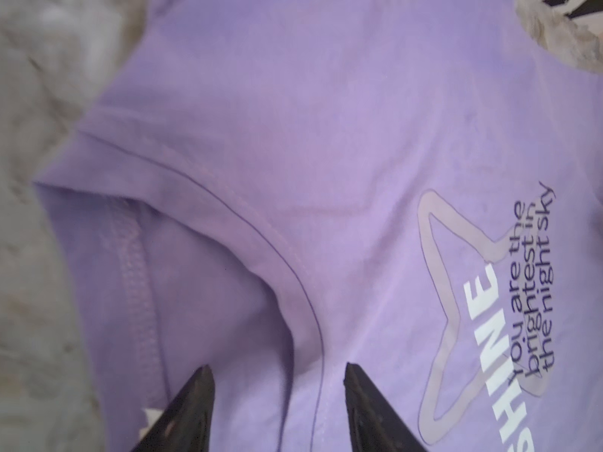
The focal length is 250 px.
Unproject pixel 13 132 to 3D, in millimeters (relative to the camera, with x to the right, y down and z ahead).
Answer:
(-87, -27, 70)

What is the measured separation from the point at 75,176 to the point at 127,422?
78mm

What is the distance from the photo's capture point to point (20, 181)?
0.070m

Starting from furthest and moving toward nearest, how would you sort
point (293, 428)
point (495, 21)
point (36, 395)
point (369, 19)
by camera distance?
point (495, 21) > point (369, 19) > point (293, 428) > point (36, 395)

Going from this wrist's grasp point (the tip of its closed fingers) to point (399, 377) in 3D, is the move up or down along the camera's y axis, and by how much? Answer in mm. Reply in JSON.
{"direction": "down", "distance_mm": 20}

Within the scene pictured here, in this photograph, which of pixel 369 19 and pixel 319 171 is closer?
pixel 319 171

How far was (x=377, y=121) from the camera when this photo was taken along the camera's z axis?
0.139 meters

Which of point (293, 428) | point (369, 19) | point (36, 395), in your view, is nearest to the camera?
point (36, 395)

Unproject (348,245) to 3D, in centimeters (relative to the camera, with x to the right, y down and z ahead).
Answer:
(2.2, 0.9, 12.5)

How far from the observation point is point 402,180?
14.5 centimetres

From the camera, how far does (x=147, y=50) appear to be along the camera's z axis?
8.9 centimetres

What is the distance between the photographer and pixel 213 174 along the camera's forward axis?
3.81 inches

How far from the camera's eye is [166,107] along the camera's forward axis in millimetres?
91

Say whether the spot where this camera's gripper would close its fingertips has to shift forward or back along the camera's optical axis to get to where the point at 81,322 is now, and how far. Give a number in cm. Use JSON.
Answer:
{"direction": "back", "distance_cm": 1.7}

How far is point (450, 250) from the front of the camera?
0.162 meters

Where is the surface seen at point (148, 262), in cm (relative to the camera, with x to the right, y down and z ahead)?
(-5.5, 1.2, 8.6)

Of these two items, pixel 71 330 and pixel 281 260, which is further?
pixel 281 260

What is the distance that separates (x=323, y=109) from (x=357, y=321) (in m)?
0.095

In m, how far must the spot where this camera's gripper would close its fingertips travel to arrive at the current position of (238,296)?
0.033

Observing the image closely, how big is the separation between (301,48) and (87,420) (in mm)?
157

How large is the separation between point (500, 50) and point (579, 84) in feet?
0.408

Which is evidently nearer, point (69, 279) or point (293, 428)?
point (69, 279)

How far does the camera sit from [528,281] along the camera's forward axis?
0.661 feet

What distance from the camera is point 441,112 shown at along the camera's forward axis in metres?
0.164

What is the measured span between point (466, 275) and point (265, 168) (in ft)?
0.464

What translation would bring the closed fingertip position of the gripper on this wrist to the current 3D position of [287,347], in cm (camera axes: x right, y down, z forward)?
(0.3, -0.6, 1.5)

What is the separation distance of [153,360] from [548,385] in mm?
281
